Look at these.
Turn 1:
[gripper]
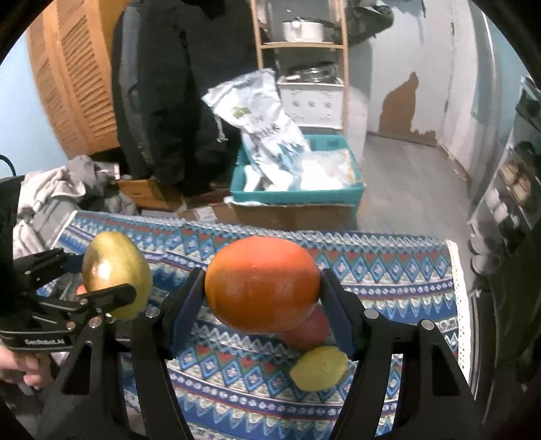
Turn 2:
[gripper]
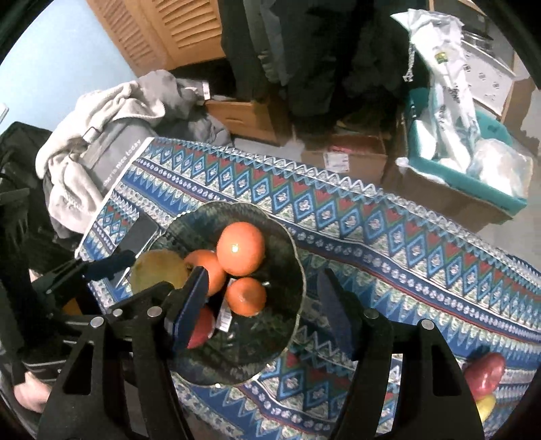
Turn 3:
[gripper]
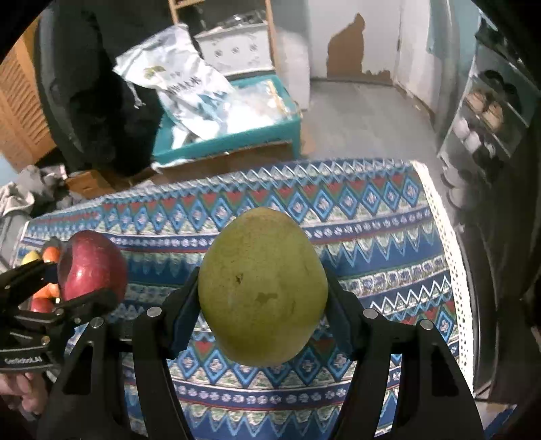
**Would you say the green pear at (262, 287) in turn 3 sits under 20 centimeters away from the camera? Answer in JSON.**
{"answer": true}

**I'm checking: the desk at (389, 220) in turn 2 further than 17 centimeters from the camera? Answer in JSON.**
{"answer": true}

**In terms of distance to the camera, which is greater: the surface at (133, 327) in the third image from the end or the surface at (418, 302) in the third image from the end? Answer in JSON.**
{"answer": "surface at (418, 302) in the third image from the end"}

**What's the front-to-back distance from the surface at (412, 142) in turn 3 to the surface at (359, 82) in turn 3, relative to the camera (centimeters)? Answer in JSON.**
{"answer_cm": 38}

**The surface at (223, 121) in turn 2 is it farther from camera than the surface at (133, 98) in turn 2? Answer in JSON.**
{"answer": true}

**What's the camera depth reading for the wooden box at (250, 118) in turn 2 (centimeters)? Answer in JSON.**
{"answer_cm": 75}

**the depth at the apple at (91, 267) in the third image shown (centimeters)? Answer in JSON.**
{"answer_cm": 11}

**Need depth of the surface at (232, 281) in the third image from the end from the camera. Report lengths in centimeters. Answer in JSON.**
{"answer_cm": 10}

